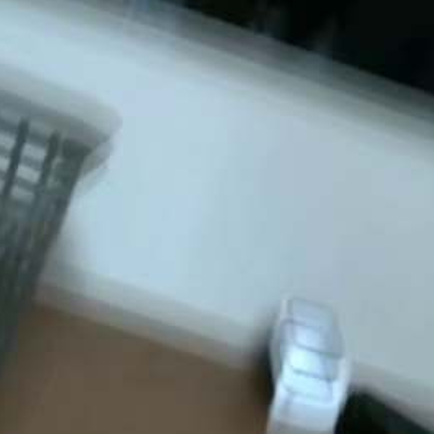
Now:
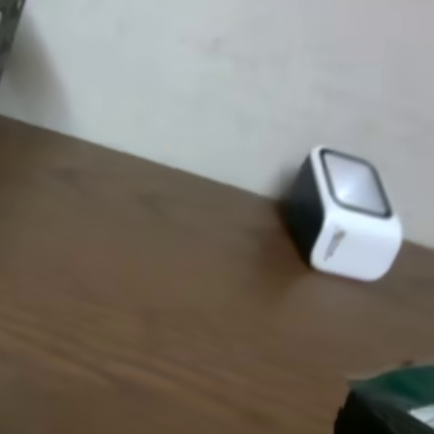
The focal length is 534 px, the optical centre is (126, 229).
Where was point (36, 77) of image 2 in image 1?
[71, 234]
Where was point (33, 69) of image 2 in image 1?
[68, 228]
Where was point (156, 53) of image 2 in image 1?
[163, 220]
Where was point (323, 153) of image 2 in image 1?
[291, 302]
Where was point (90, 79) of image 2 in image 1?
[112, 237]
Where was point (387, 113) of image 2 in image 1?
[349, 270]
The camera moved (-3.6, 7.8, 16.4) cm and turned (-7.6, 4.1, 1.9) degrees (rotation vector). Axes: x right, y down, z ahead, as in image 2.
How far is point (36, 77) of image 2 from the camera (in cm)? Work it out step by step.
Match in image 1: (71, 234)
Lens distortion: small
Corrected for the turn = (71, 234) rotated by (7.6, -4.1, -1.9) degrees = (30, 165)
Parallax in y = 165 - 77 = 88 px
Pixels from centre = 165 - 229 = -64 px
Depth = (focal length × move down - pixels from centre × move ahead) / parallax = (534 × 7.8 - (-64) × 16.4) / 88 = (4165.2 - (-1049.6)) / 88 = 5214.8 / 88 = 59.3 cm
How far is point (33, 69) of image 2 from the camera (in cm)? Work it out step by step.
Match in image 1: (68, 228)
Lens distortion: small
Corrected for the turn = (68, 228) rotated by (7.6, -4.1, -1.9) degrees = (27, 159)
Parallax in y = 159 - 69 = 90 px
Pixels from centre = 159 - 229 = -70 px
Depth = (focal length × move down - pixels from centre × move ahead) / parallax = (534 × 7.8 - (-70) × 16.4) / 90 = (4165.2 - (-1148)) / 90 = 5313.2 / 90 = 59.0 cm
